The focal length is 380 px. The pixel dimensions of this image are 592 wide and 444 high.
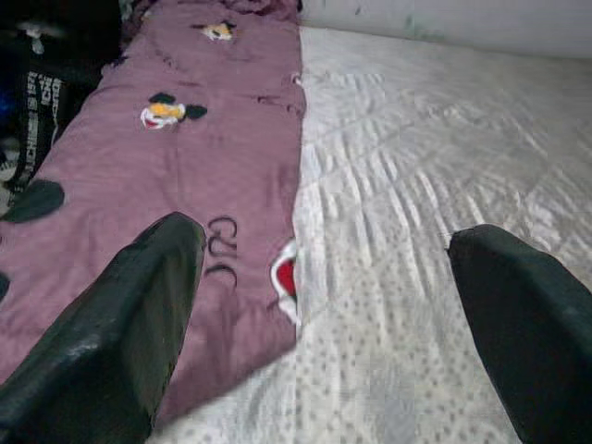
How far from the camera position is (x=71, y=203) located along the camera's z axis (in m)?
0.56

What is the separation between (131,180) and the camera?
1.996 ft

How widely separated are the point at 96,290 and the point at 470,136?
38.28 inches

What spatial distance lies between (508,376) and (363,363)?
1.350 feet

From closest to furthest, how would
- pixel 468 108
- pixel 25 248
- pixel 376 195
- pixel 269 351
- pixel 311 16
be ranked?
pixel 269 351 < pixel 25 248 < pixel 376 195 < pixel 468 108 < pixel 311 16

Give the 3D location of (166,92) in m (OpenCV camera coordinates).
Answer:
(-0.278, -0.271, 0.819)

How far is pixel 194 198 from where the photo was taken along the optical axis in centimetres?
58.6

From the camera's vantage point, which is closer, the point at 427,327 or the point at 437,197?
the point at 427,327

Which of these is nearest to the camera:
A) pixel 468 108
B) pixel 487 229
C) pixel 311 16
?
pixel 487 229

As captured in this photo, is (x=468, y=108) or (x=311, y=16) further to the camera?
(x=311, y=16)

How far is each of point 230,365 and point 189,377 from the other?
0.168 feet

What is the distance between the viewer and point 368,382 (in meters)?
0.44

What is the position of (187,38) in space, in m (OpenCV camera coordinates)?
(-0.292, -0.486, 1.022)

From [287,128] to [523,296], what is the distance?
73.6 cm

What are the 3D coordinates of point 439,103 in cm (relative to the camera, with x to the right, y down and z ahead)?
(38.7, -30.8, 101.1)

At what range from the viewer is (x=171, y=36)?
101.2 cm

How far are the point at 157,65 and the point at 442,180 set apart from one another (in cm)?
69.8

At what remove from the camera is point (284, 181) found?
2.096ft

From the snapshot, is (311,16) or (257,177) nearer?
(257,177)

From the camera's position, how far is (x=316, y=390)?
429 mm

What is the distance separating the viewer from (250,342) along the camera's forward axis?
42.0 cm

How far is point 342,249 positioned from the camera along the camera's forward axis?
0.59m

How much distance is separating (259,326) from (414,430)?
0.667 feet
